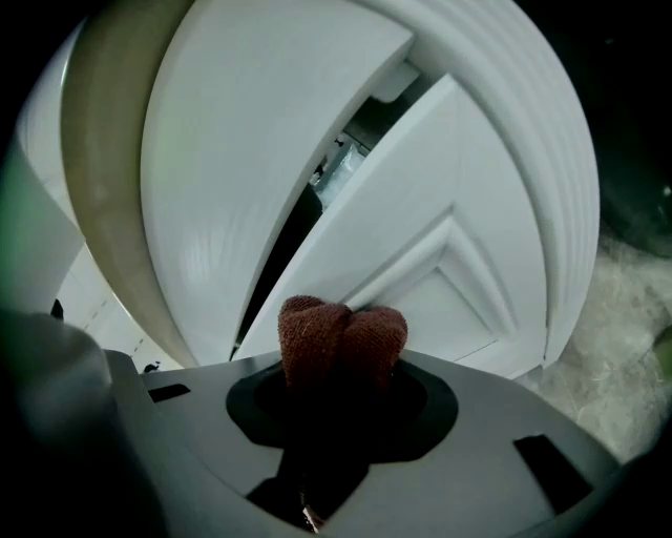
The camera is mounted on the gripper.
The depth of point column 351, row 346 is 6.8 centimetres.
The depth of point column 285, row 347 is 6.8 centimetres.
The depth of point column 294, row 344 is 6.7 centimetres.
